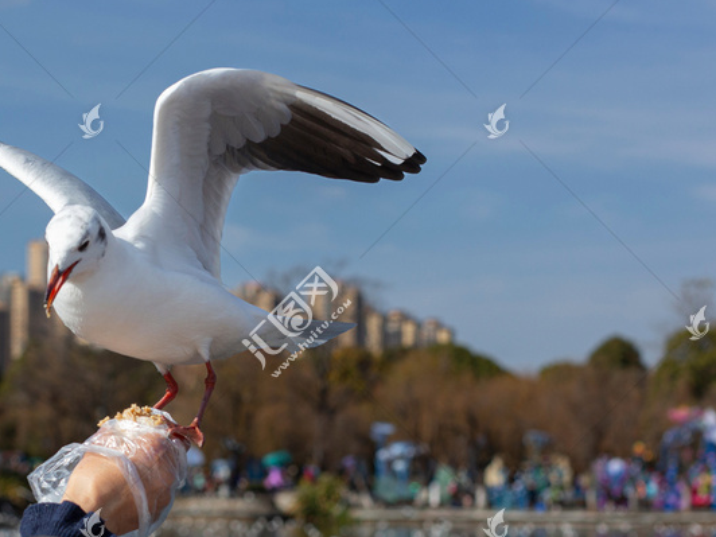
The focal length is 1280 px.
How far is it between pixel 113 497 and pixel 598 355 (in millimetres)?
63342

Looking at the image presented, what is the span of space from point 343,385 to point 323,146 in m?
45.7

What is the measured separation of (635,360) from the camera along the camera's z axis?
210 ft

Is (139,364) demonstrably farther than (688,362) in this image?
No

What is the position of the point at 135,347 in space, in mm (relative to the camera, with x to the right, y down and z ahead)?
(-478, 170, 2731)

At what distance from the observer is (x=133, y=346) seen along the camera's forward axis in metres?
2.72

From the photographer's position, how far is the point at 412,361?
188 feet

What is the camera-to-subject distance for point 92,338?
270cm

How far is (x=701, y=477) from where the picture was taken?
4247 cm

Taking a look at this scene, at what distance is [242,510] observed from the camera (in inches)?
1647

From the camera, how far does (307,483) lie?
4081 cm

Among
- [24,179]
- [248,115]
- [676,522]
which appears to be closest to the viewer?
[24,179]

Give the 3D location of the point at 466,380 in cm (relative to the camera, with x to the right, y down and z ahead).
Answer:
(425, 440, 5059)

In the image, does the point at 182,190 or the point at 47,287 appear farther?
the point at 182,190

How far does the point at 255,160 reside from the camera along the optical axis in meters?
3.86

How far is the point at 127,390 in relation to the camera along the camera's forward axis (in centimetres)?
4582

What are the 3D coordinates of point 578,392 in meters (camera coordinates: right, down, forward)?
(8.08, 4.56, 47.45)

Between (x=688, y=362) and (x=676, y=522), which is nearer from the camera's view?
(x=676, y=522)

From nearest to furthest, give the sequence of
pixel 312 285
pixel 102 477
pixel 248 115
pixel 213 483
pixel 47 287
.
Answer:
pixel 102 477
pixel 47 287
pixel 248 115
pixel 312 285
pixel 213 483

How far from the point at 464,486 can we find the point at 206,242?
42.8 m

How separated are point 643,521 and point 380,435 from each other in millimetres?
11494

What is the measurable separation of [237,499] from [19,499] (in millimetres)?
7482

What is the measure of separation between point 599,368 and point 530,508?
12.9m
